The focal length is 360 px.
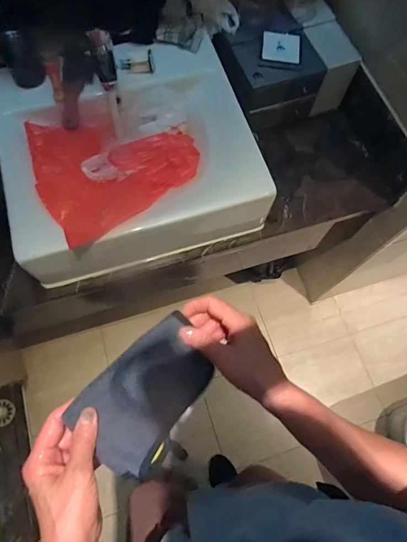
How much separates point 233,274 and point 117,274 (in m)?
0.661

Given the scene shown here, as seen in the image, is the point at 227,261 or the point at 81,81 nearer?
the point at 81,81

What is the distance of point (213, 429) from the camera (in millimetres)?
1096

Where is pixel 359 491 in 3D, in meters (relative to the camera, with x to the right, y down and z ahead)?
(0.152, 0.214, 0.360)

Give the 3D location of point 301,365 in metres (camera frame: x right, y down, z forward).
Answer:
(0.311, 0.302, 1.173)

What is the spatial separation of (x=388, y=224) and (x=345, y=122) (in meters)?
0.233

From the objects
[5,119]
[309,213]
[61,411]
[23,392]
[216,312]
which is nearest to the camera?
[61,411]

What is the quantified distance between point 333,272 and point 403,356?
34.2cm

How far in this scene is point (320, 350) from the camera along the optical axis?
1167mm

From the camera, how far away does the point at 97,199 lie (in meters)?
0.618

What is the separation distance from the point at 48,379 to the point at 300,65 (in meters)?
1.068

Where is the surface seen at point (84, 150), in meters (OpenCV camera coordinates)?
(-0.208, -0.210, 0.632)

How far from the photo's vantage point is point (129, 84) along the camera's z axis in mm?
646

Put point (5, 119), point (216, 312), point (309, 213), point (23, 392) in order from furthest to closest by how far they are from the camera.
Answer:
point (23, 392) > point (309, 213) > point (5, 119) > point (216, 312)

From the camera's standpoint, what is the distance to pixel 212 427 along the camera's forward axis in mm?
1097

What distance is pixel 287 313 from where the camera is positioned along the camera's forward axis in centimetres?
121.4

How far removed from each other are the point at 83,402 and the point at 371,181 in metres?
0.702

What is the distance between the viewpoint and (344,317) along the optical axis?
49.99 inches

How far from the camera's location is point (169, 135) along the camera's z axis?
0.638 meters

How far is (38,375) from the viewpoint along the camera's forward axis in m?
1.112

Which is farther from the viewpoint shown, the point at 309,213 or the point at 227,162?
the point at 309,213

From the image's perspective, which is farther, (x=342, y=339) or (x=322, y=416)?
(x=342, y=339)

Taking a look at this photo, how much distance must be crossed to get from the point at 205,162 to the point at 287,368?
0.789 meters
